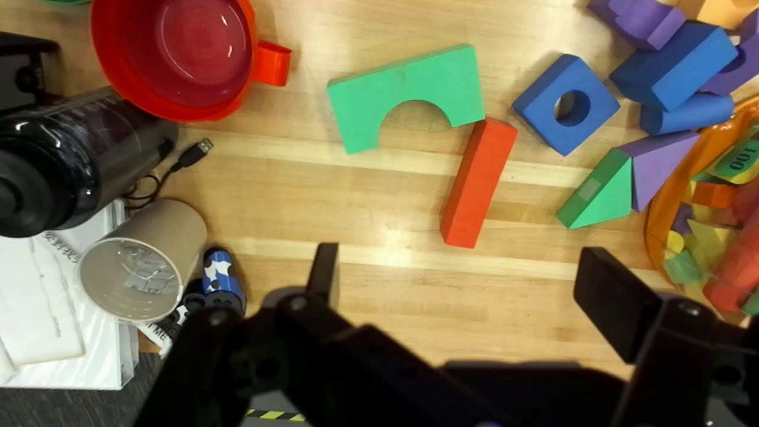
The length of the red bar block at (478, 184) is about 15.1 cm.
A grasp on the red bar block at (478, 184) requires a jaw opening of about 4.6 cm.
Between the wooden table and the green arch block at (408, 88), the one that comes first in depth is the green arch block.
In this image, the depth of the green triangle at (602, 193) is roughly 49.7 cm.
